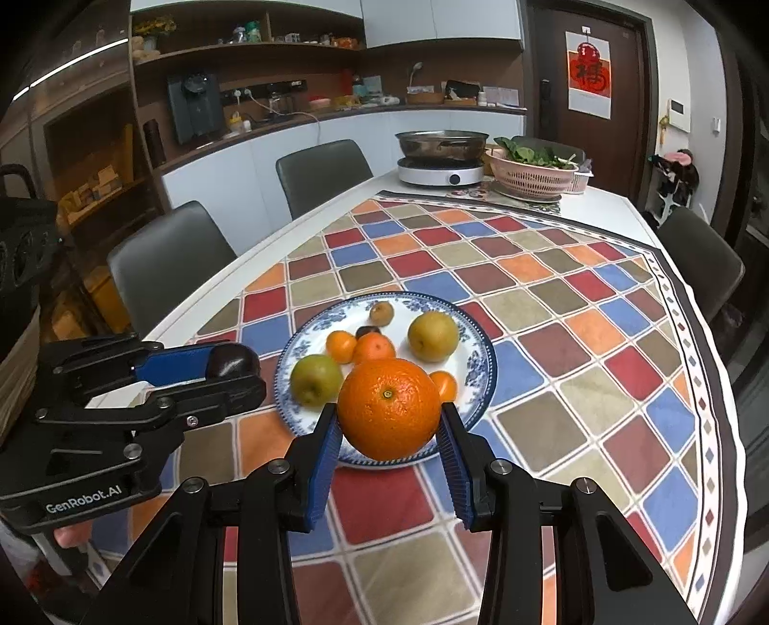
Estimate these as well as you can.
[request] If a detector's box for the yellow pear landed squarely on the green apple, is the box displaced to the left or right of where it belongs?
[reply] Left.
[request] Along the camera's left-right direction, which way would the yellow pear have to move to get farther from the dark plum: left or right?
[reply] Right.
[request] If the rule is 'grab the yellow pear unless it is closer to the camera than the dark plum', should the yellow pear be grabbed?
[reply] Yes.
[request] Stretching a string straight from the camera to each, which of the dark plum or the green apple needs less string?
[reply] The dark plum.
